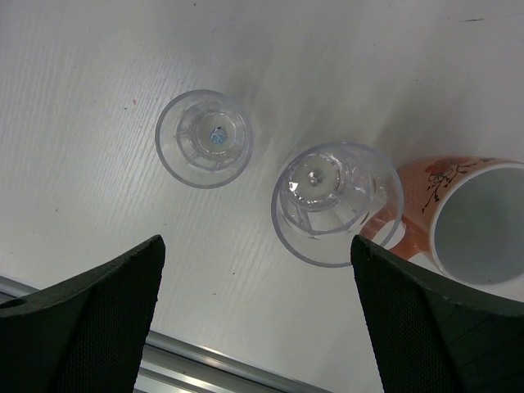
How big is the gap between the gripper tips and the orange mug seen at <479, 220>, in metres?
Answer:
0.197
